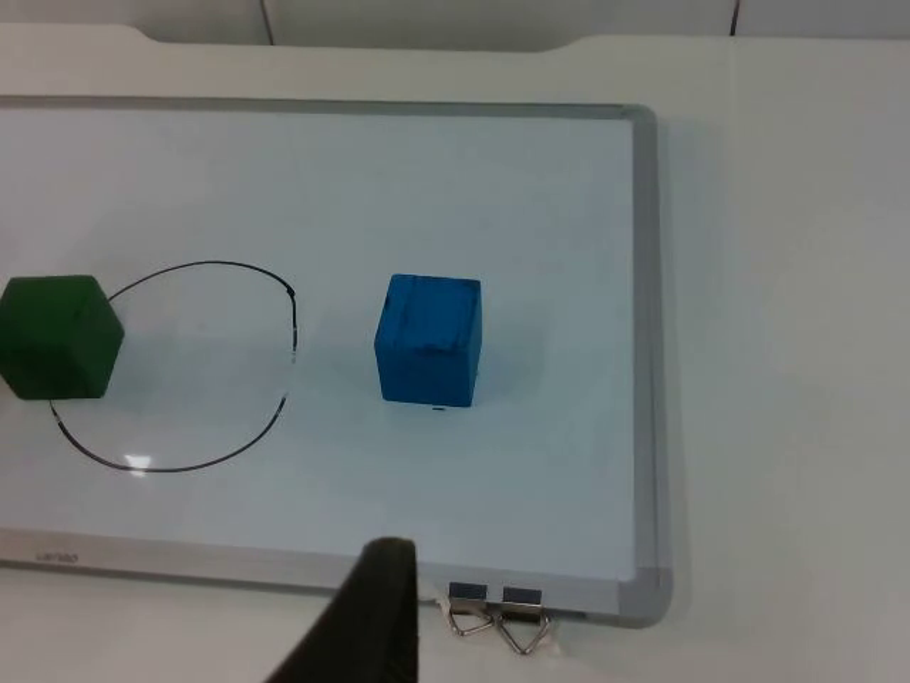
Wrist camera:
quick one: does the blue cube located at (431, 327) move right or left to get to the green cube located at (61, 330)?

left

Can you confirm whether the blue cube located at (431, 327) is narrower than 2 cm? Yes or no?

no

